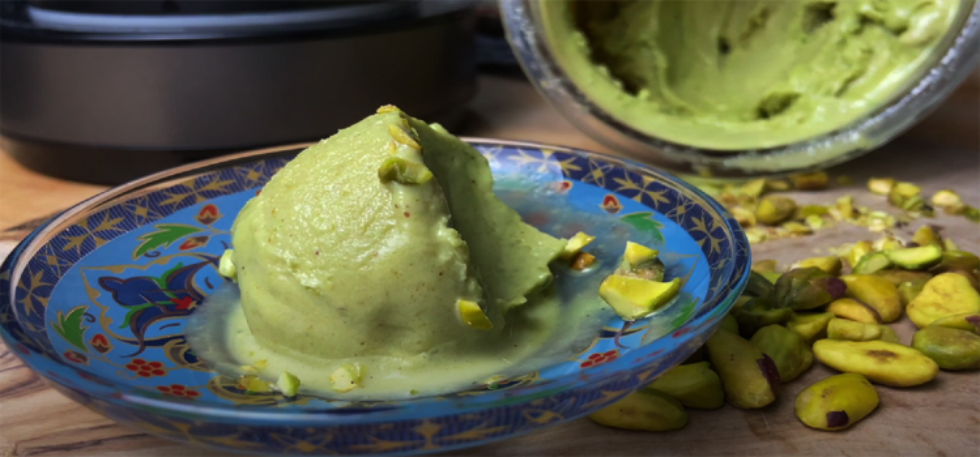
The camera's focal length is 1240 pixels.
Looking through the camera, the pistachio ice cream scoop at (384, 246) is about 0.20m away.
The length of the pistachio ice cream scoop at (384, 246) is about 0.06m.
